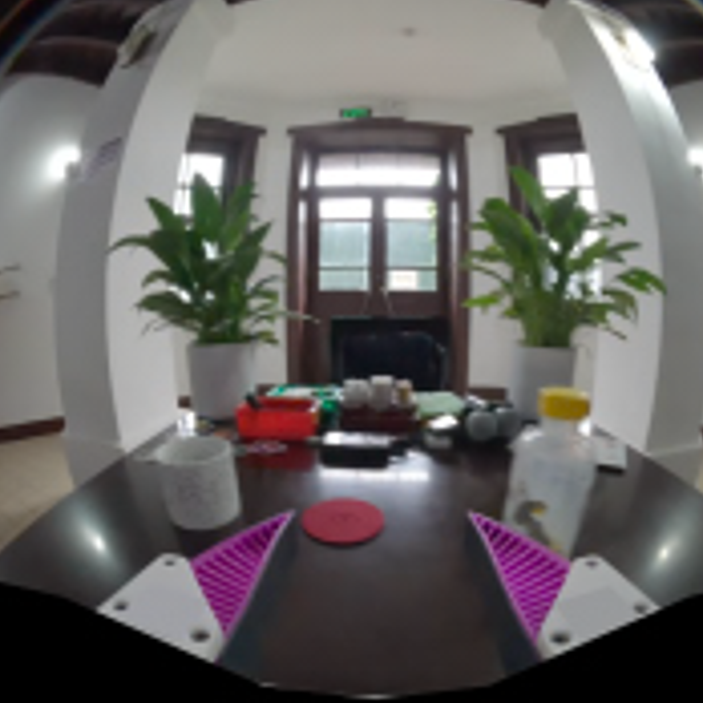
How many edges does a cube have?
Twelve edges

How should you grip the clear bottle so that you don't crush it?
Gently, around its sides

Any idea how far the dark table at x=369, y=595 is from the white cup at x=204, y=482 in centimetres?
19.1

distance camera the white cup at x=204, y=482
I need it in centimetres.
31.3

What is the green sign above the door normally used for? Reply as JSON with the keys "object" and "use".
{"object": "green sign", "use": "showing people the way out"}

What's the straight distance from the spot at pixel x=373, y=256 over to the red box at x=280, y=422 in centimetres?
332.5

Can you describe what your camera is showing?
Two purple-ribbed gripper fingers reach over a shiny dark table holding various items, with two potted plants and a wooden-framed glass door beyond it.

